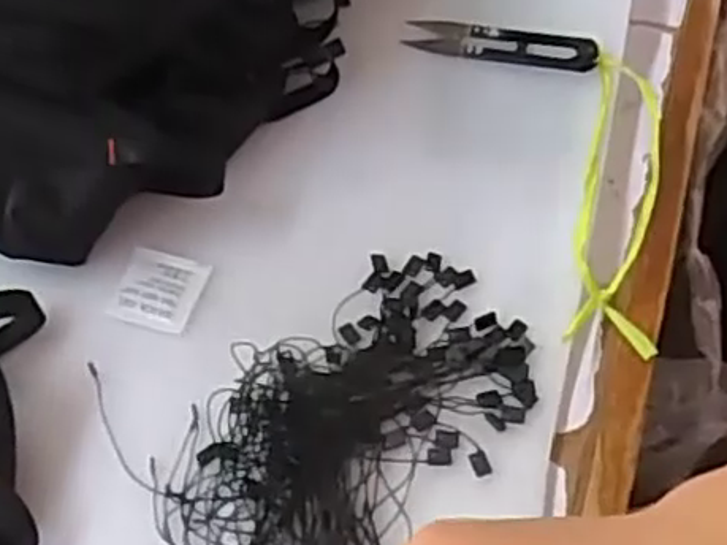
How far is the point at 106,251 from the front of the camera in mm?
486

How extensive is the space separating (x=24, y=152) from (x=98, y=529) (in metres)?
0.178

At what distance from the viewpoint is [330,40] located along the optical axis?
0.568 m

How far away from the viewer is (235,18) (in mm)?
502

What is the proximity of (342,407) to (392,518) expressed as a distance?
0.171 feet

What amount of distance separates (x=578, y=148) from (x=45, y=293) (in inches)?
10.66

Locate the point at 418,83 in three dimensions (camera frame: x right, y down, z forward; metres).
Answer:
(0.030, -0.101, 0.542)

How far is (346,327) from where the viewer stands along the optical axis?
0.461 m

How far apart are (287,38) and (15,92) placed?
0.494 ft

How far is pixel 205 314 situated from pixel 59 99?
4.68 inches

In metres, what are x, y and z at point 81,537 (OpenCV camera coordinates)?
(-0.115, 0.108, 0.409)

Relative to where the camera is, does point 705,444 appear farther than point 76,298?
Yes

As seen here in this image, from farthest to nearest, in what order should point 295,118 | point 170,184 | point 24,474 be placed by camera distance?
point 295,118 > point 170,184 > point 24,474

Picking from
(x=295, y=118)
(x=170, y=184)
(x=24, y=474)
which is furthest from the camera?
(x=295, y=118)

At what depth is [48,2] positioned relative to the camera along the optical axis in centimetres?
43.4

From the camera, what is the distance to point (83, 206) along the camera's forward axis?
0.455 m

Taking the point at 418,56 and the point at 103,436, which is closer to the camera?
the point at 103,436

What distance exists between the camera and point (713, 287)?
677mm

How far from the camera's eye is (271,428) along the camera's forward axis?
16.65 inches

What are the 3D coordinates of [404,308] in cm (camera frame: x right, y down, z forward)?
(1.9, 1.6, 46.2)

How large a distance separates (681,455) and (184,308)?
346 millimetres

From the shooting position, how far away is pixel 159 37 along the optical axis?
46.2cm
